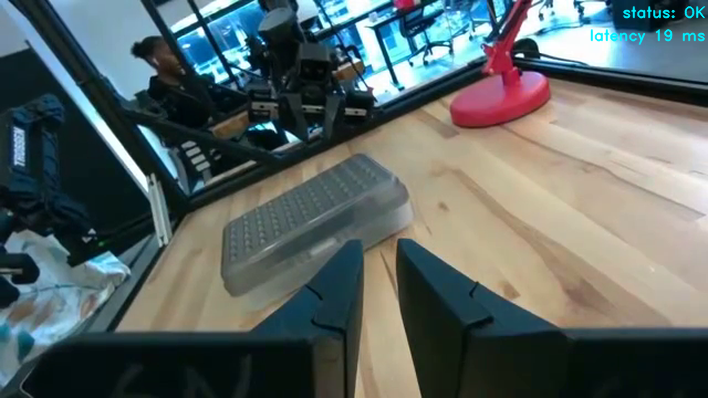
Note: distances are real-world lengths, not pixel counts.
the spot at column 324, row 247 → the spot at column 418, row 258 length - 29.8 cm.
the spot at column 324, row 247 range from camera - 38.3 cm.
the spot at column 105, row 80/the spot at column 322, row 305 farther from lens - The spot at column 105, row 80.
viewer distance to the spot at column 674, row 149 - 33.3 cm.
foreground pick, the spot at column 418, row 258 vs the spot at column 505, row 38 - The spot at column 418, row 258.
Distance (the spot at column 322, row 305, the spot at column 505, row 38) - 58.4 cm.
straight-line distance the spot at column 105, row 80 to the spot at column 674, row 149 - 86.9 cm.
